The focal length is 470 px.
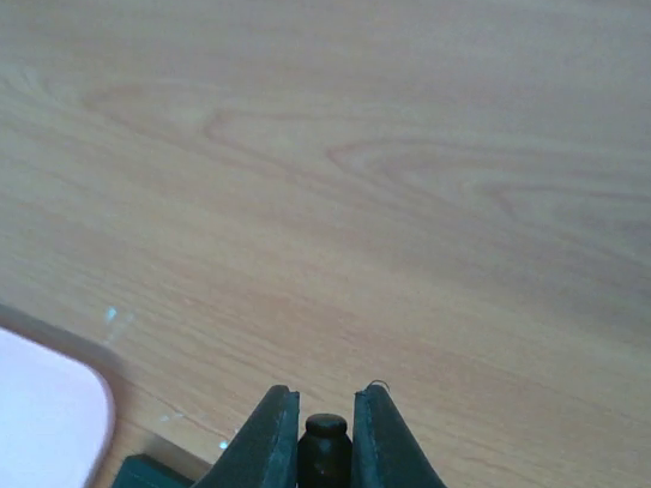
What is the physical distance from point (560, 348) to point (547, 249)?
51 mm

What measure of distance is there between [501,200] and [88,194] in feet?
0.875

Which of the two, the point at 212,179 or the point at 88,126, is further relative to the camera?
the point at 88,126

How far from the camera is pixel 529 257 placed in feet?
0.809

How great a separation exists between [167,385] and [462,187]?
0.200 metres

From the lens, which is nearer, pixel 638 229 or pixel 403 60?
pixel 638 229

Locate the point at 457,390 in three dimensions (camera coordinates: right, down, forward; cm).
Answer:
(6.5, 7.2, 23.0)

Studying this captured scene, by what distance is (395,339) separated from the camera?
245 millimetres

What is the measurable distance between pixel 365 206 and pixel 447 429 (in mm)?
128

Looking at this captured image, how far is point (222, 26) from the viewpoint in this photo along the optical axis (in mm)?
353

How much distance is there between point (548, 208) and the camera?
254 mm

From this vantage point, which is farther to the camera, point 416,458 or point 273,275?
point 273,275

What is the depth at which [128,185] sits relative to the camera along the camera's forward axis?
315mm

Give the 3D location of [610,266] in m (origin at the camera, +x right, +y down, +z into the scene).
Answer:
(0.145, 0.012, 0.237)

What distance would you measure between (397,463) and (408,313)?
7.52 inches

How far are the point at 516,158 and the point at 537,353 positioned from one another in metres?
0.110

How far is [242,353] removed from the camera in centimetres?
25.8

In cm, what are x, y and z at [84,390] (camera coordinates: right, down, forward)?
(-13.7, 8.3, 26.3)

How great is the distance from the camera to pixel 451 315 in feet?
0.800

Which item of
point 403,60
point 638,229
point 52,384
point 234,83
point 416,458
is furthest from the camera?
point 234,83

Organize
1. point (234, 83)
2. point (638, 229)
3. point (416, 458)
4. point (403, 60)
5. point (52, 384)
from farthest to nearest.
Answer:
1. point (234, 83)
2. point (403, 60)
3. point (52, 384)
4. point (638, 229)
5. point (416, 458)

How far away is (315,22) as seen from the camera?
33.6 cm

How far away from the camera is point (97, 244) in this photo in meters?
0.303
